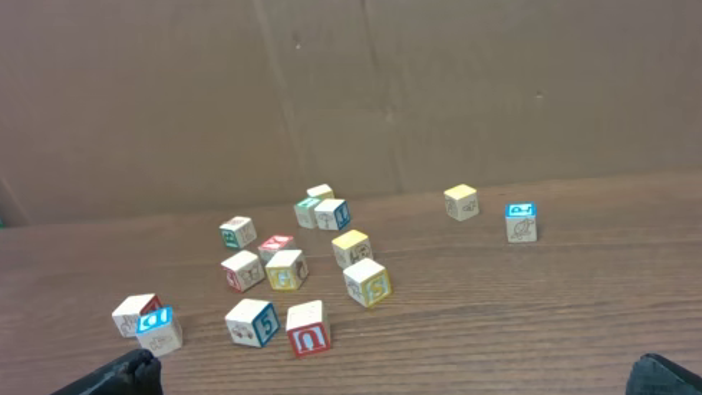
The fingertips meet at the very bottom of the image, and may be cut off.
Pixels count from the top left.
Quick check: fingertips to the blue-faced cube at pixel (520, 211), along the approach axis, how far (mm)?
Roughly 361 mm.
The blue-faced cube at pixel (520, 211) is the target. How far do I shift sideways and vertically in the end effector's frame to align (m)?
0.114 m to the right, 0.133 m down.
